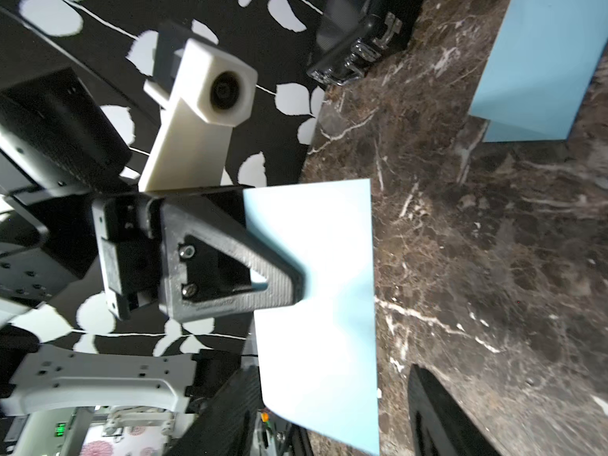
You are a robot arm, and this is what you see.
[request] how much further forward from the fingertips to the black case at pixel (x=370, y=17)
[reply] Approx. 340 millimeters.
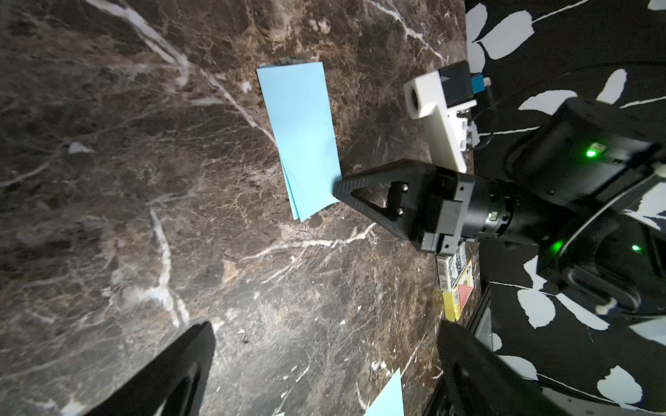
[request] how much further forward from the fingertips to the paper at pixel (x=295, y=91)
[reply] Approx. 157 millimeters.
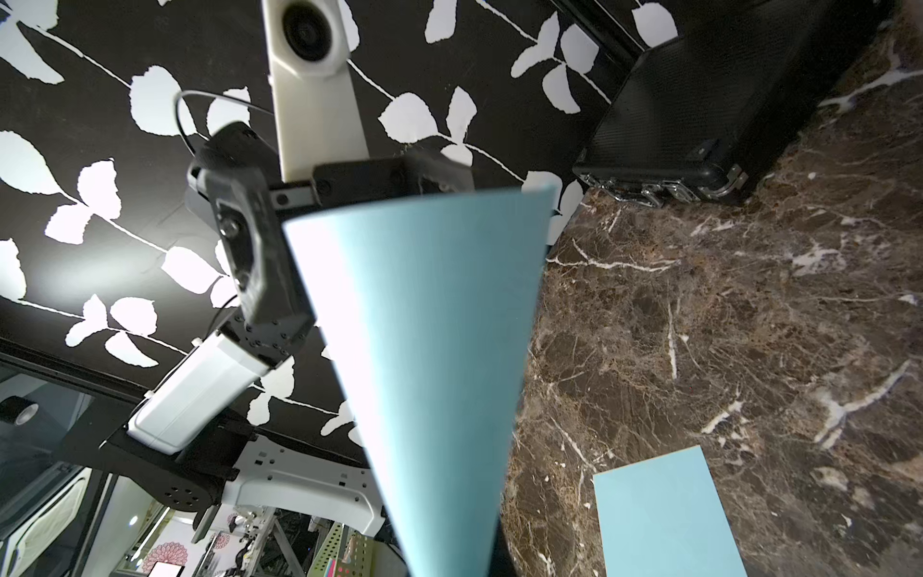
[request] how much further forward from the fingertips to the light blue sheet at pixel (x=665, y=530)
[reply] Approx. 104 millimeters.
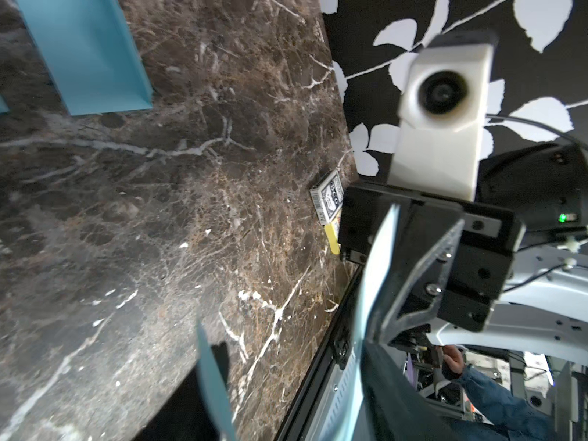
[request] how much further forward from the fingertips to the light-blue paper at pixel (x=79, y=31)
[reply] Approx. 156 millimeters.
